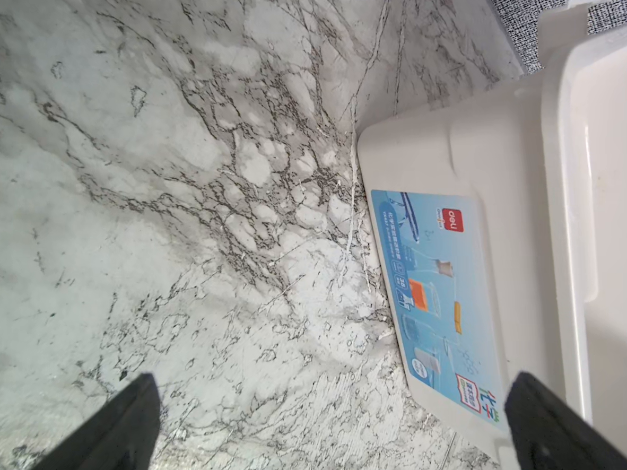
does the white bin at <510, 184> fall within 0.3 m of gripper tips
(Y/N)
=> Y
